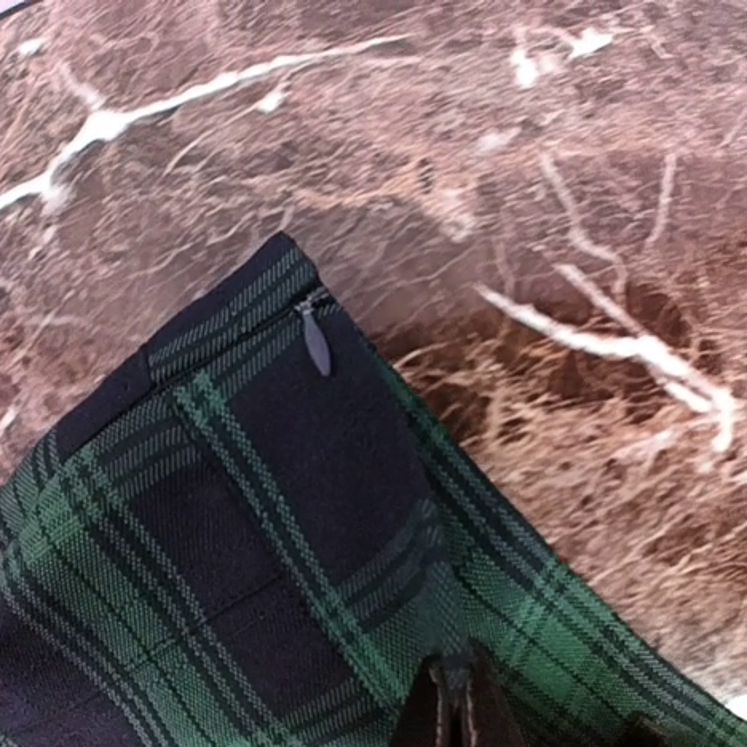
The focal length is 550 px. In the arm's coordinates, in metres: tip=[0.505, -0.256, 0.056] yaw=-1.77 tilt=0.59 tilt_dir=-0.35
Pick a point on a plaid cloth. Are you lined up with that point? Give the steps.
Plaid cloth: pixel (224, 565)
Going straight down, the gripper lands at: (440, 627)
Offset right in the picture ≈ -0.054 m
Offset up in the picture ≈ 0.015 m
Picture right, in the arm's axes = (cos(yaw), sin(yaw)) = (cos(-1.77), sin(-1.77)) = (-0.198, -0.980)
Picture up, in the arm's axes = (-sin(yaw), cos(yaw)) = (0.980, -0.198)
Move = offset right × picture right + offset up × picture up = -0.054 × (-0.198, -0.980) + 0.015 × (0.980, -0.198) = (0.025, 0.050) m
New position = tip + move = (0.505, -0.256) + (0.025, 0.050) = (0.530, -0.206) m
Distance to move = √(0.025² + 0.050²) = 0.056 m
Lined up (within 0.02 m)? 0.056 ≥ 0.02, so no
